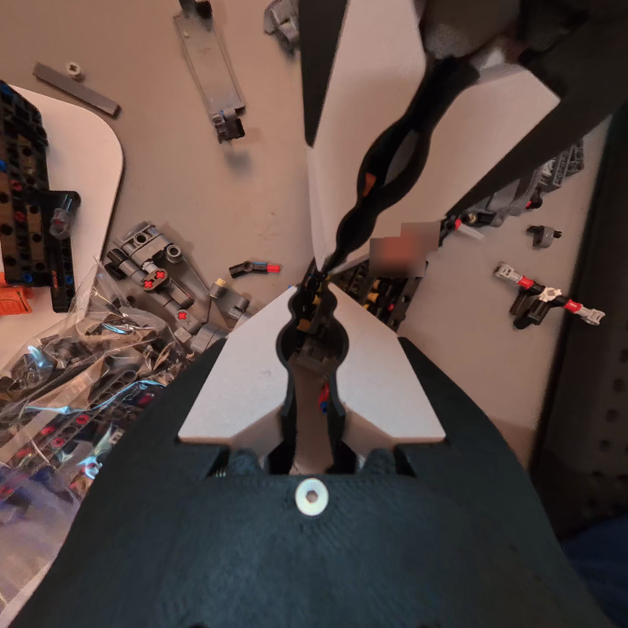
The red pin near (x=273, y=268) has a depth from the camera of 17.3 cm.
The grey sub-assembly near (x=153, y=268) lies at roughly 15.4 cm from the camera.
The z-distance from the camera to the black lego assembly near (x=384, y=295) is 16.0 cm.
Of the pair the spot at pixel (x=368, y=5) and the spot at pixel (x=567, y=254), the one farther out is the spot at pixel (x=567, y=254).
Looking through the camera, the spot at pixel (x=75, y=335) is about 14.5 cm away.
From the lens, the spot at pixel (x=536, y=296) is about 19.7 cm away.
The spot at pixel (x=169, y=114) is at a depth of 16.8 cm.
